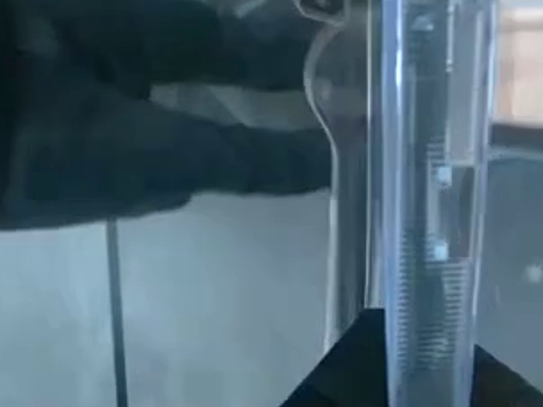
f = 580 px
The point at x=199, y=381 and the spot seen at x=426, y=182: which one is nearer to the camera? spot seen at x=426, y=182
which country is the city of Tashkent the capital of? Tashkent is the capital of Uzbekistan.
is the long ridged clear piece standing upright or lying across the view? upright in the view
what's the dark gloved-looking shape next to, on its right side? a clear plastic piece with a curved edge
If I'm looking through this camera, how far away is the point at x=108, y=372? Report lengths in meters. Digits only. 2.17
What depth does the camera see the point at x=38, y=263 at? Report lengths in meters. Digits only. 2.49
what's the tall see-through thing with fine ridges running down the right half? It's a long clear plastic piece with ridged sides, possibly the edge of a transparent case.
